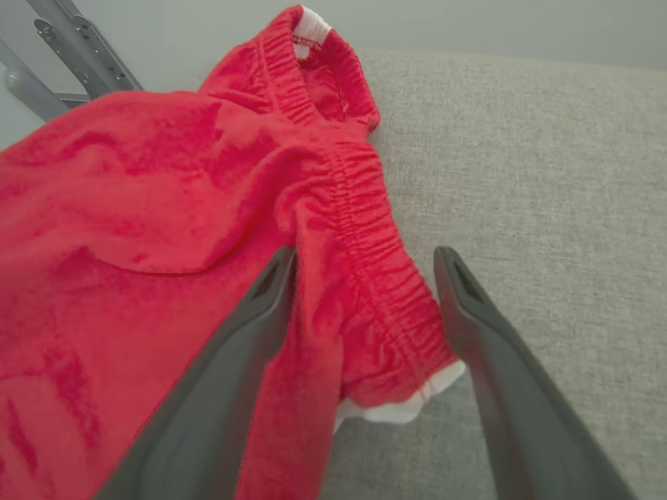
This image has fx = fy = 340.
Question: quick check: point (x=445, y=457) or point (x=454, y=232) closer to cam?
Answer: point (x=445, y=457)

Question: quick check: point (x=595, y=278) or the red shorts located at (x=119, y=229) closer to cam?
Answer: point (x=595, y=278)

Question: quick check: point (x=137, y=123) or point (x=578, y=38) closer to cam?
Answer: point (x=137, y=123)

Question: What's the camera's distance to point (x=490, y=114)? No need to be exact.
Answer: 15 cm

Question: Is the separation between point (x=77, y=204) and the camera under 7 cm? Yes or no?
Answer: no

